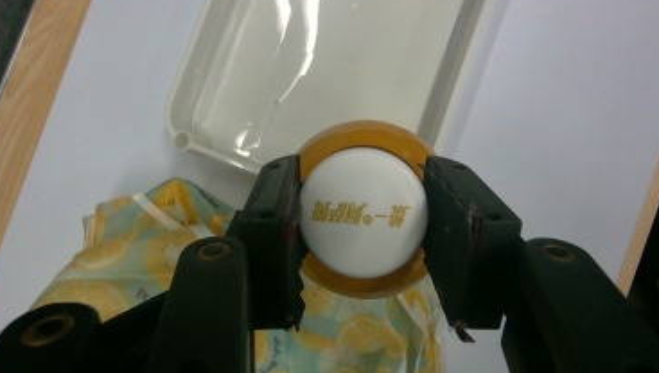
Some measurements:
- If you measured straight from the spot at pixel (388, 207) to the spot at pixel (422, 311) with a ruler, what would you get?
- Approx. 0.205 metres
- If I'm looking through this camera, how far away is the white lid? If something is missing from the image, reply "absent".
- Approx. 0.096 metres
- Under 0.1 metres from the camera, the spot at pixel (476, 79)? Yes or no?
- No
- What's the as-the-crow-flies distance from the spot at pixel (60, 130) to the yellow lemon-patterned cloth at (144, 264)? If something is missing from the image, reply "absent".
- Approx. 0.199 metres
